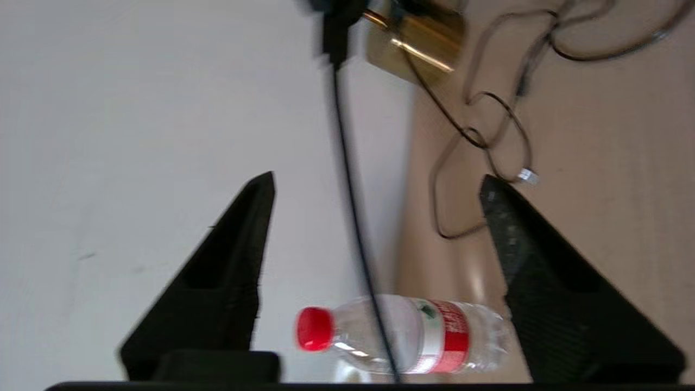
In the comparison between pixel column 353, row 307 and pixel column 79, row 15, the closer to the camera is pixel column 353, row 307.
Pixel column 452, row 264 appears at a camera distance of 43 cm.
Seen from the camera, pixel column 76, row 370 lies at a depth of 35 cm.
